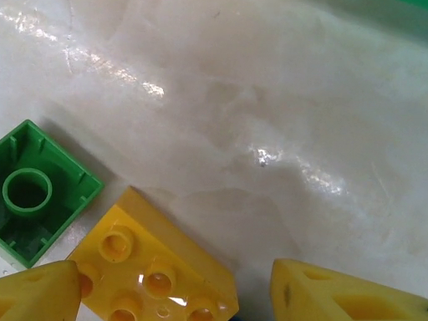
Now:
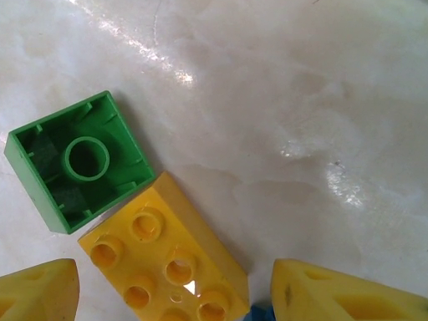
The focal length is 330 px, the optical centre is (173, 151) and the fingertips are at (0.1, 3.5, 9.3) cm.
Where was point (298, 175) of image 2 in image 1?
[228, 182]
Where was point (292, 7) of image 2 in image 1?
[196, 23]
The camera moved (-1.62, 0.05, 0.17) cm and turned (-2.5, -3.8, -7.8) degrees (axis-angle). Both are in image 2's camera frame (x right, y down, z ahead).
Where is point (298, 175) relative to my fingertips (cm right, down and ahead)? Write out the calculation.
Same point in image 1: (228, 182)
Lens distortion: small
Without the rotation = (228, 182) rotated by (2.5, 3.8, 7.8) degrees = (247, 177)
Disparity in x = 247 − 298 = -51 px
Pixels from centre = 247 − 173 = 74 px
Depth = (focal length × move right − pixels from centre × move ahead) / disparity = (330 × (-1.62) − 74 × 0.17) / (-51) = (-534.6 − 12.58) / (-51) = -547.18 / (-51) = 10.7 cm
Right of the camera = (x − centre x) × depth / focal length = (298 − 173) × 10.7 / 330 = 4.1 cm
Down from the camera = (y − centre y) × depth / focal length = (175 − 151) × 10.7 / 330 = 0.8 cm
From the fingertips = (right, down, depth) − fingertips = (4.1, 0.8, 10.7) − (0.1, 3.5, 9.3) = (4.0, -2.7, 1.4) cm
Between the fingers? no
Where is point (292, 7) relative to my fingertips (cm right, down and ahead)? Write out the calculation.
Same point in image 1: (196, 23)
Lens distortion: small
Without the rotation = (196, 23) rotated by (2.5, 3.8, 7.8) degrees = (237, 11)
Disparity in x = 237 − 292 = -55 px
Pixels from centre = 237 − 173 = 64 px
Depth = (focal length × move right − pixels from centre × move ahead) / disparity = (330 × (-1.62) − 64 × 0.17) / (-55) = (-534.6 − 10.88) / (-55) = -545.48 / (-55) = 9.9 cm
Right of the camera = (x − centre x) × depth / focal length = (292 − 173) × 9.9 / 330 = 3.6 cm
Down from the camera = (y − centre y) × depth / focal length = (7 − 151) × 9.9 / 330 = -4.3 cm
From the fingertips = (right, down, depth) − fingertips = (3.6, -4.3, 9.9) − (0.1, 3.5, 9.3) = (3.5, -7.8, 0.6) cm
Between the fingers? no
